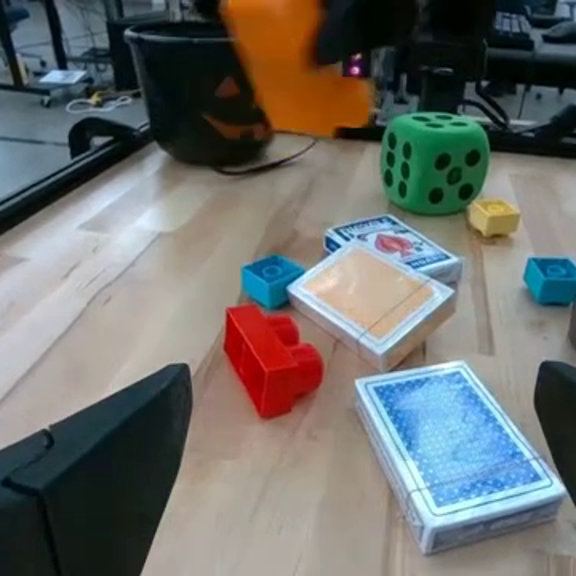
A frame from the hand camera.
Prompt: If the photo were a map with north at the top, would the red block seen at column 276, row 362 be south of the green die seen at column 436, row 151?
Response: Yes

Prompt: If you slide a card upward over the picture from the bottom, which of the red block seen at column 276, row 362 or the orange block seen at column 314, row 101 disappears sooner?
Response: The red block

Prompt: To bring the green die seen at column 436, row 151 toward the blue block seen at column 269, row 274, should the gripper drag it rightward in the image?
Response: No

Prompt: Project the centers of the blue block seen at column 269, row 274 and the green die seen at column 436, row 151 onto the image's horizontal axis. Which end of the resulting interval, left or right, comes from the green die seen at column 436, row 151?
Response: Right

